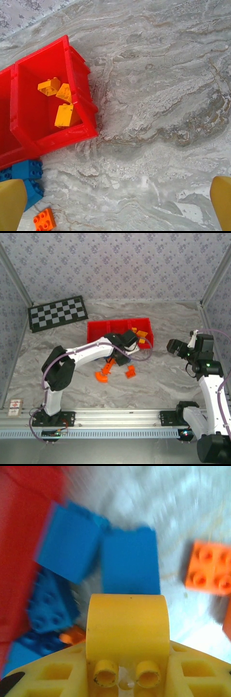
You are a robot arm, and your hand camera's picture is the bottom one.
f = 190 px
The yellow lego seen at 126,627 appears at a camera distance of 7 cm.
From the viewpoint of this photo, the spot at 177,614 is 14 cm away.
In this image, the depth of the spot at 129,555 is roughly 11 cm.
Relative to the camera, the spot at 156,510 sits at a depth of 13 cm.
